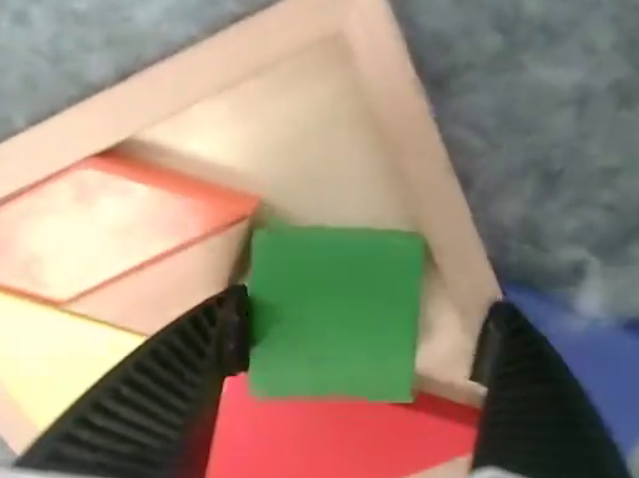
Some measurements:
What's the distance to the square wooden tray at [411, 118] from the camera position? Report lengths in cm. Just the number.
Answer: 11.9
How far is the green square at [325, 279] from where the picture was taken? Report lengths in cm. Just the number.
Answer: 12.9
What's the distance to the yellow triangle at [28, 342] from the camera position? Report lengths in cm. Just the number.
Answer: 13.9
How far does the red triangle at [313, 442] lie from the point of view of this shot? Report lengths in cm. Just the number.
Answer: 15.1
